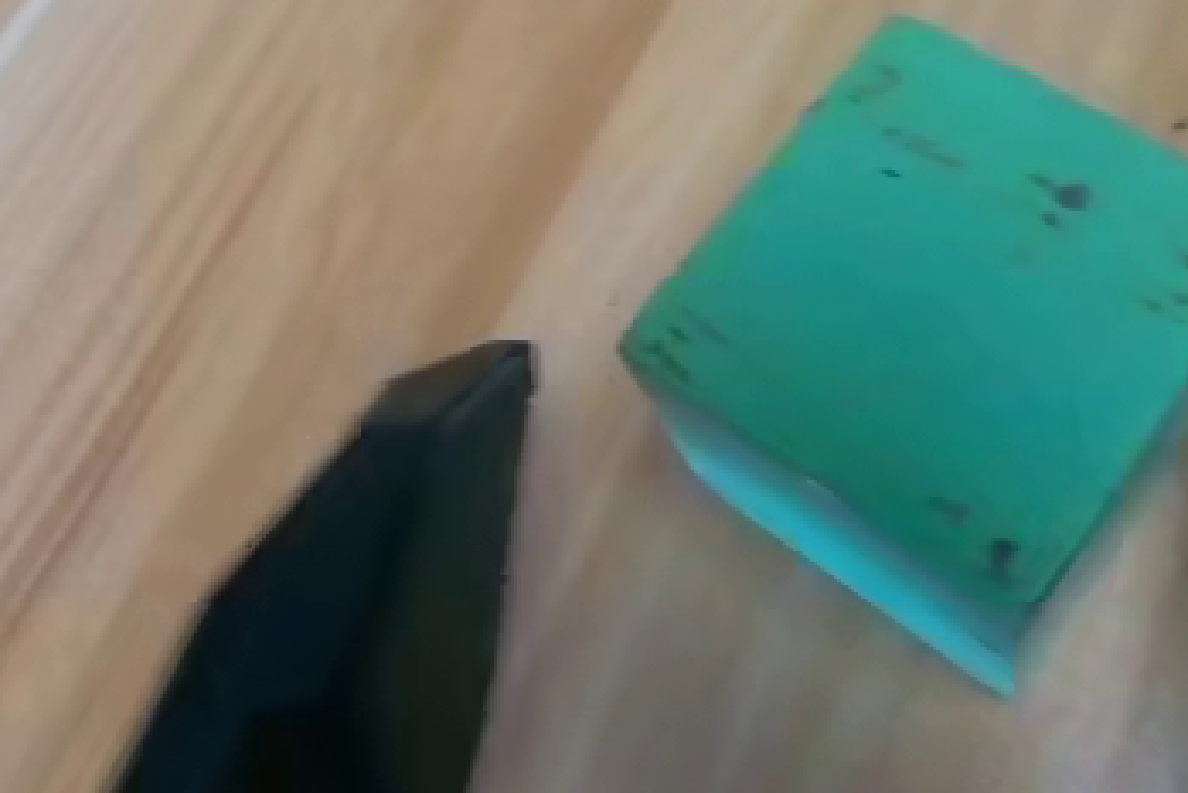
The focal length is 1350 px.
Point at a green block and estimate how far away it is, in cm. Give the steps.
Pixel: (958, 342)
Edges: (736, 195), (1146, 457)
Span in pixels = √((1146 - 736)² + (457 - 195)²) = 487 px
Actual span ≈ 3.9 cm
Distance from the camera = focal length × actual span / span in pixels = 1350 × 3.9 / 487 = 10.8 cm
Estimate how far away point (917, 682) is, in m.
0.13
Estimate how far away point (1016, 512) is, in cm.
9.7
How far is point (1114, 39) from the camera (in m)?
0.16
